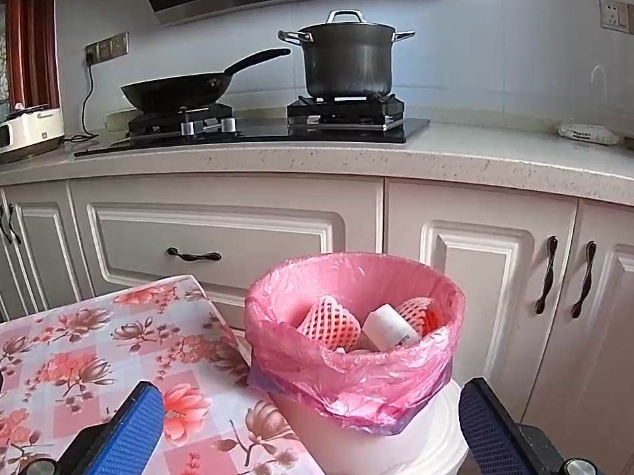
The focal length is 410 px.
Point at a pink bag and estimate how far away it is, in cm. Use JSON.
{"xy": [375, 392], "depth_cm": 37.2}
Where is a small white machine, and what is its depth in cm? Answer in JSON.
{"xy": [34, 131], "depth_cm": 121.7}
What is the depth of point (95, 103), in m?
1.428
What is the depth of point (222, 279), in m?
0.802
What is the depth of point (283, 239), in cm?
71.1
